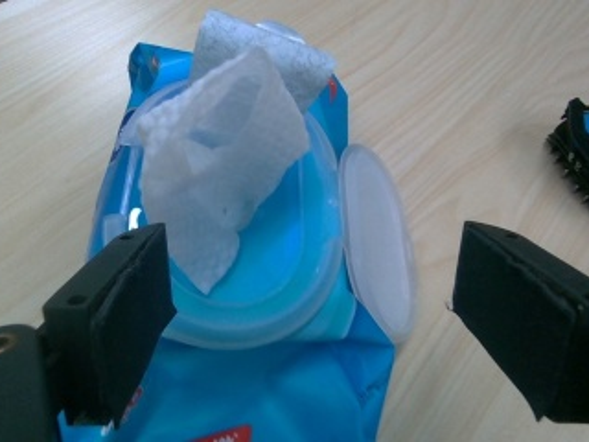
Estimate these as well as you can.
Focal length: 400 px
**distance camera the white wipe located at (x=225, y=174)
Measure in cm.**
About 10.1 cm.

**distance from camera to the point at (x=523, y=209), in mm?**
About 239 mm.

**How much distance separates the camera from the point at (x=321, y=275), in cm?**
About 13.1 cm.

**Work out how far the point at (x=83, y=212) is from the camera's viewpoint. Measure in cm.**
About 20.9 cm.

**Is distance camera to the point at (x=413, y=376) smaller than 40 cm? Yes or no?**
Yes.

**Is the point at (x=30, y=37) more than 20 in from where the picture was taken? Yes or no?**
No.

